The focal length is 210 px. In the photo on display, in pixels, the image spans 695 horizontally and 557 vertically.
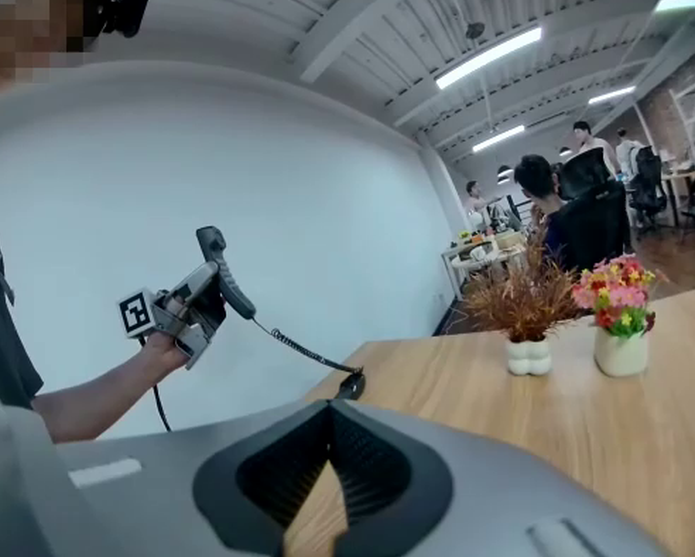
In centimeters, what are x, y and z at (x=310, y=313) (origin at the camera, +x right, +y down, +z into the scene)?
(-21.2, 19.6, 118.7)

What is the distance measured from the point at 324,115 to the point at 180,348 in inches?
90.63

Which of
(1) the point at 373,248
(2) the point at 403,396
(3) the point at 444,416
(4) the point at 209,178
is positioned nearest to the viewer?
(3) the point at 444,416

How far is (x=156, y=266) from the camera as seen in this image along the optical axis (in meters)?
0.695

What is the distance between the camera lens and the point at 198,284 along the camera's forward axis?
0.284 meters

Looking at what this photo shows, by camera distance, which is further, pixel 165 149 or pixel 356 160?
pixel 356 160

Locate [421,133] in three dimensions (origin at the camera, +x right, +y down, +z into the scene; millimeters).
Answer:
(1480, -2838, 3715)

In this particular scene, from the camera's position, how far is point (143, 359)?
0.235m

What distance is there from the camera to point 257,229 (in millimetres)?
1077

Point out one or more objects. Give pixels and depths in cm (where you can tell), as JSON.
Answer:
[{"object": "handset", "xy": [239, 298], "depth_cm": 31.7}, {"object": "coiled cord", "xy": [291, 345]}]

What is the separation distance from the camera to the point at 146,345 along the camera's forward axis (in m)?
0.246

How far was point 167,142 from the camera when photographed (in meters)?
0.787

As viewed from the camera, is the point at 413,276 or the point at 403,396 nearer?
the point at 403,396

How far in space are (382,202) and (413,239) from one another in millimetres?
598

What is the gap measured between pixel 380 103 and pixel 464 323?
3.127m

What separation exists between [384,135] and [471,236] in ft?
6.284

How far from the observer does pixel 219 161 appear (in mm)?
988

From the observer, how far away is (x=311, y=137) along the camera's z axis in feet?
5.205
